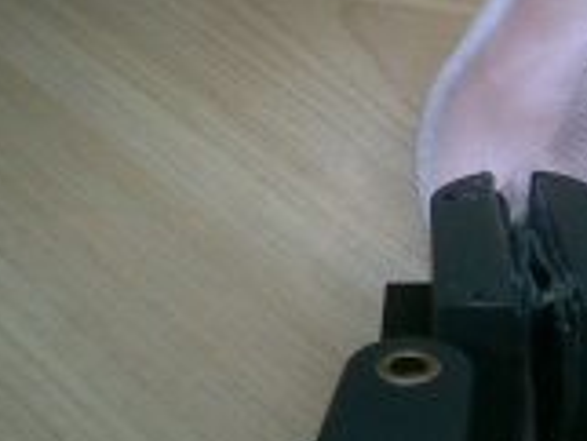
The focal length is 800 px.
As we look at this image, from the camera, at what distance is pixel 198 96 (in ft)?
0.490

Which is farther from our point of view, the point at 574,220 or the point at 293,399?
the point at 293,399

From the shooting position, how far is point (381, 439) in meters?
0.061

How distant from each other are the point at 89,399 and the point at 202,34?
2.78 inches

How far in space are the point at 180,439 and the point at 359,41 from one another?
0.074m

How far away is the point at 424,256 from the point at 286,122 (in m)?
0.039

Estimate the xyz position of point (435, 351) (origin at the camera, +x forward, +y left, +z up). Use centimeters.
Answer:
(7.1, -1.3, -1.2)

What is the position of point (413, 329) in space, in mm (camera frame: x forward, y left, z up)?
(81, -13, -11)

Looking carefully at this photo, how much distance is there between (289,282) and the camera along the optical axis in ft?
0.408

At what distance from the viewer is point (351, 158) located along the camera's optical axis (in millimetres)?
132

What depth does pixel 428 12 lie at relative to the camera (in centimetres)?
14.3

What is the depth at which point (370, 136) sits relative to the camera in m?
0.133

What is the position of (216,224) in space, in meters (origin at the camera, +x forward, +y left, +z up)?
(0.134, 0.012, -0.001)

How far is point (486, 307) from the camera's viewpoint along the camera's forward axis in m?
0.073

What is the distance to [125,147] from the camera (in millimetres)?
148

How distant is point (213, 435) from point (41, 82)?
8.3 cm

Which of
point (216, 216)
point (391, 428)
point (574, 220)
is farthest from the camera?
point (216, 216)

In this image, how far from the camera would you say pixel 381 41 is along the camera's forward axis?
14.3 cm

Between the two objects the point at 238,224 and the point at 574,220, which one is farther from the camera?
the point at 238,224

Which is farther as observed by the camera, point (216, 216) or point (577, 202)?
point (216, 216)

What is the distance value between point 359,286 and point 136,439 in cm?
3.8

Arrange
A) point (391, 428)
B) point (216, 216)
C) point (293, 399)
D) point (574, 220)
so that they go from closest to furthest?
point (391, 428) < point (574, 220) < point (293, 399) < point (216, 216)
